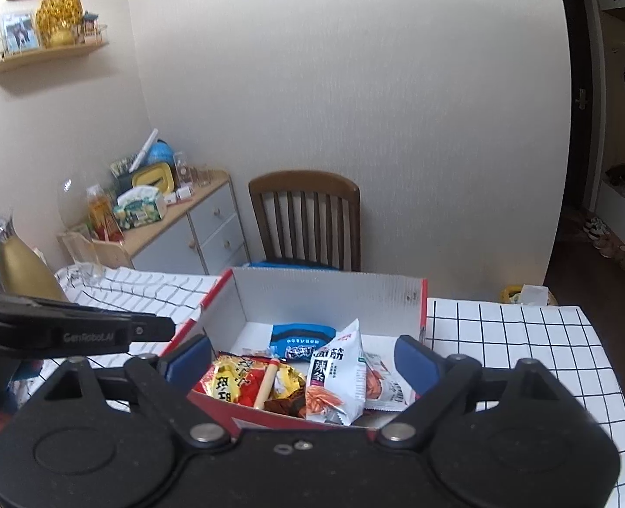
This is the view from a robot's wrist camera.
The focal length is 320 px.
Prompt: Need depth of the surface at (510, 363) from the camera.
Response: 365 mm

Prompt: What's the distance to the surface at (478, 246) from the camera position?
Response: 1111 mm

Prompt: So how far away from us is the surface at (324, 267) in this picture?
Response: 1211 mm

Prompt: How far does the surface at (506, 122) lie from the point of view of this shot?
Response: 856 mm

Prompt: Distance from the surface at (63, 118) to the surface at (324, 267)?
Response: 1095 mm

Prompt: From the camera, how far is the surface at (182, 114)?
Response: 1125 mm

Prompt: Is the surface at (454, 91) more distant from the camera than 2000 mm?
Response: no

